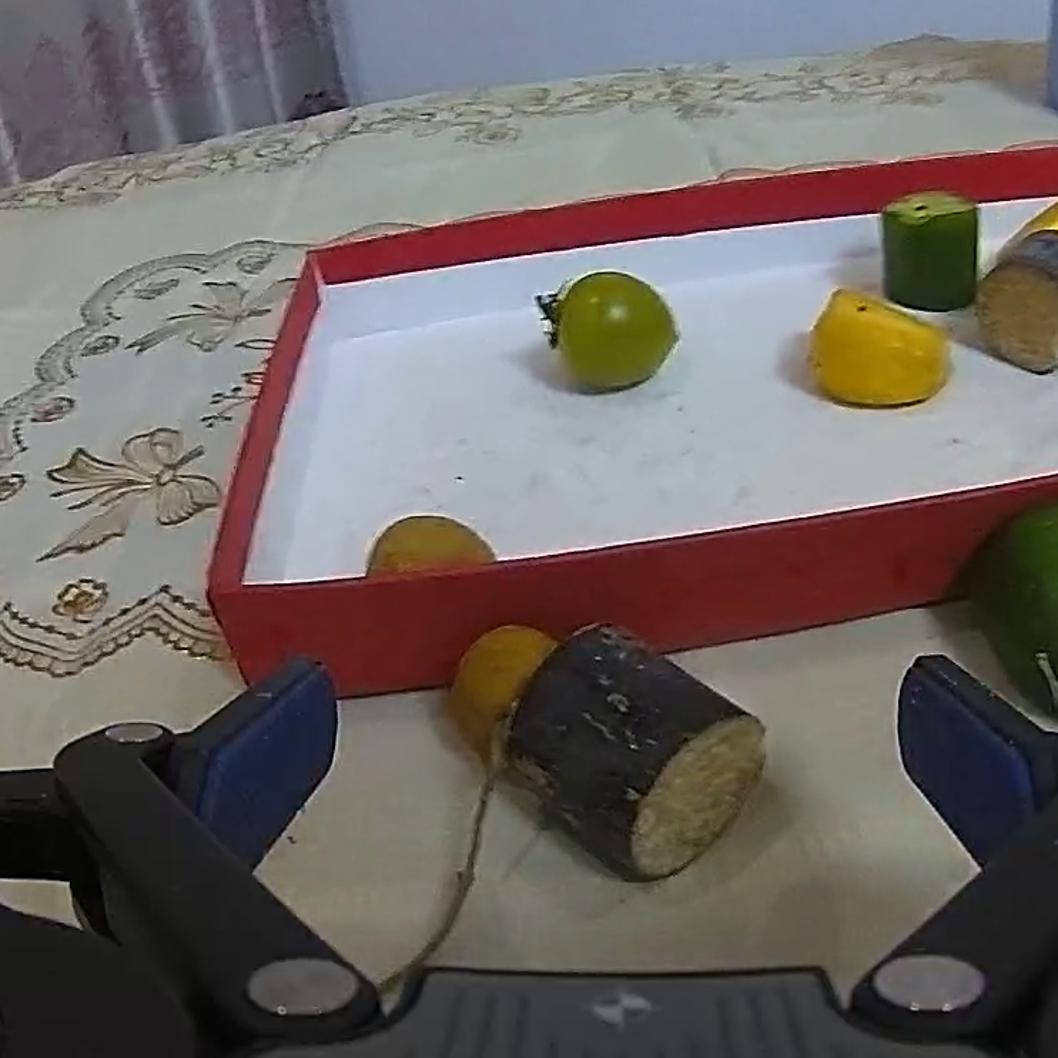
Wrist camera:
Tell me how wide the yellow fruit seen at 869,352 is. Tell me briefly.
It's about 4.0 cm across.
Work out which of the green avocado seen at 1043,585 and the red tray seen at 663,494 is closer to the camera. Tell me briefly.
The nearer one is the green avocado.
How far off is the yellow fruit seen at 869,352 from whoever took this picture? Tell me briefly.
Close to 29.3 cm.
